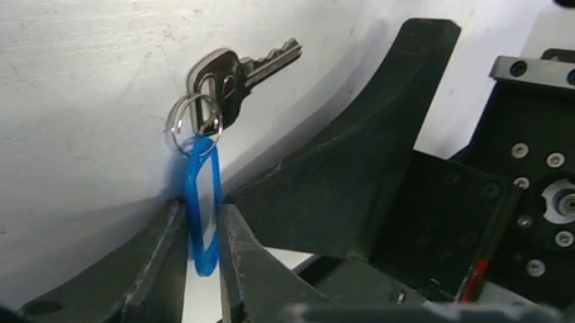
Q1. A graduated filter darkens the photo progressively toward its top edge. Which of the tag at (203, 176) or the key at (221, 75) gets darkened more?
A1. the key

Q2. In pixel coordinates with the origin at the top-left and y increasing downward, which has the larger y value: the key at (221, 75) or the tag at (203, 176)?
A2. the tag

